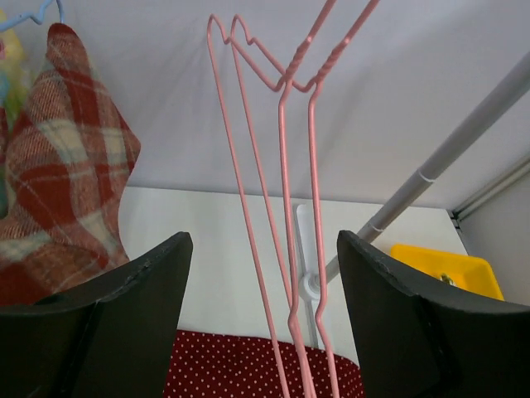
**How far forward must the end effector still travel before its fingertips draw even with the skirt @ [232, 371]?**
Roughly 2.4 cm.

**How far left or right should I steer the arm to line up with the skirt @ [232, 371]?**
Left 5.3 cm.

